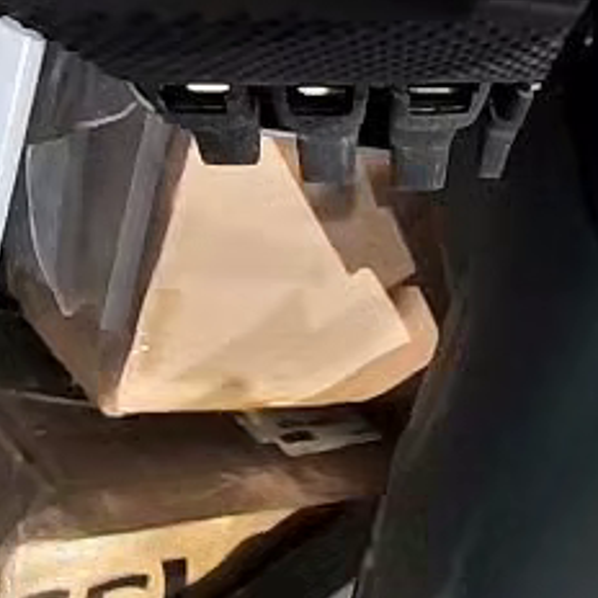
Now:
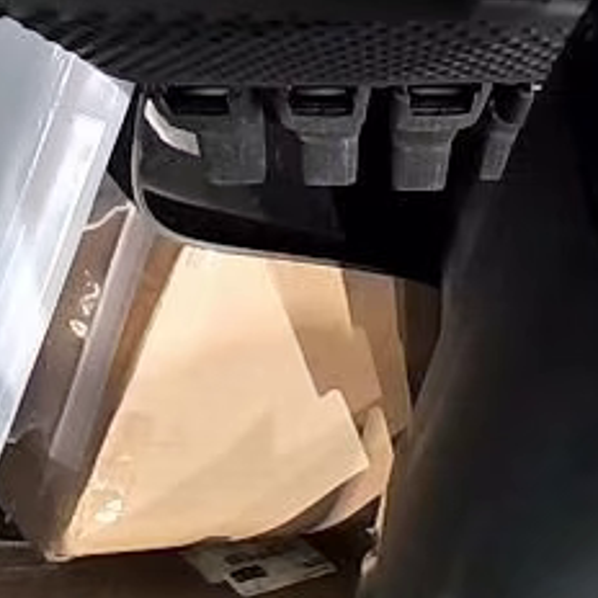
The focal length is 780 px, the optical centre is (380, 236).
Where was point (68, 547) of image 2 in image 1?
[119, 403]
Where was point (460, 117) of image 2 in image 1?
on the gripper
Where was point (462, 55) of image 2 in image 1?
on the gripper
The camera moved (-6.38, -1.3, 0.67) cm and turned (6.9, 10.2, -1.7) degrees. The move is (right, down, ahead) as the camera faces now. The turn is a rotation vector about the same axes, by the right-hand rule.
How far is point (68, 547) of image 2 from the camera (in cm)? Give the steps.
Same point in image 1: (119, 403)
Lens distortion: small
With the camera's turn undone = (119, 403) rotated by (-6.9, -10.2, 1.7) degrees = (-67, 512)
Disparity in x = -67 - 68 = -135 px
Pixels from centre = -67 - 380 = -447 px
Depth = (focal length · move right - pixels from centre · move ahead) / disparity = (780 · (-6.38) - (-447) · 0.67) / (-135) = (-4976.4 - (-299.49)) / (-135) = -4676.91 / (-135) = 34.6 cm
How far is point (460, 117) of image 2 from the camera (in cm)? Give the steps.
Same point in image 1: it moves with the camera, so can't triangulate
Estimated depth ≈ 11.8 cm
